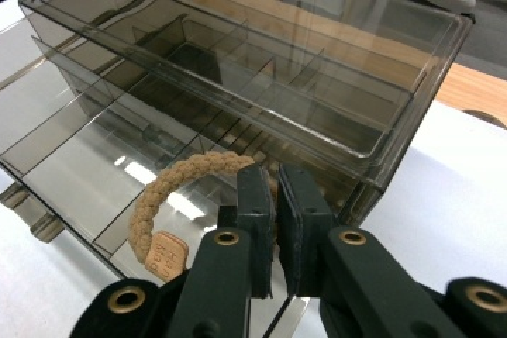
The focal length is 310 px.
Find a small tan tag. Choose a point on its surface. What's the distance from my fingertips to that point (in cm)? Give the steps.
Where the fingertips would meet: at (267, 186), depth ≈ 11.2 cm
Small tan tag: at (168, 254), depth ≈ 8.7 cm
Ahead = object depth − fingertip depth = 8.7 − 11.2 = -2.5 cm
Right of the fingertips ≈ -3.0 cm
Down from the fingertips ≈ 1.8 cm
Distance = √(ahead² + right² + down²) = √((-2.5)² + (-3.0)² + 1.8²) = 4.3 cm
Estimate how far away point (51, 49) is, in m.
0.200
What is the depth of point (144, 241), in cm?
9.2
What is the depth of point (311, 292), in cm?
8.0
